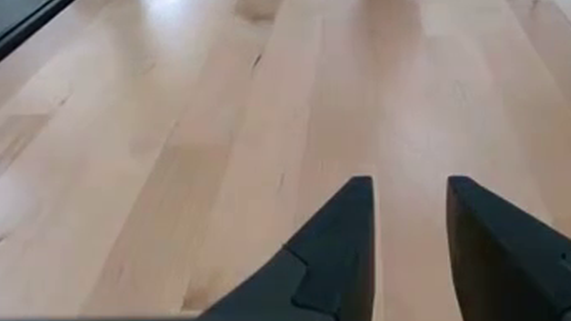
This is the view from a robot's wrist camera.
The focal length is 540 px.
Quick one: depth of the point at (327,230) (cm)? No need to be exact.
Around 8 centimeters

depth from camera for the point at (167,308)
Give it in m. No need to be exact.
Around 0.27 meters

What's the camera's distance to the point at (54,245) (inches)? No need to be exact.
Around 12 inches

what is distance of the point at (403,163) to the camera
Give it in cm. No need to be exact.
Around 34 centimeters

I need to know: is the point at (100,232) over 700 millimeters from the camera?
No

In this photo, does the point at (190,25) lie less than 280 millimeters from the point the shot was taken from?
No

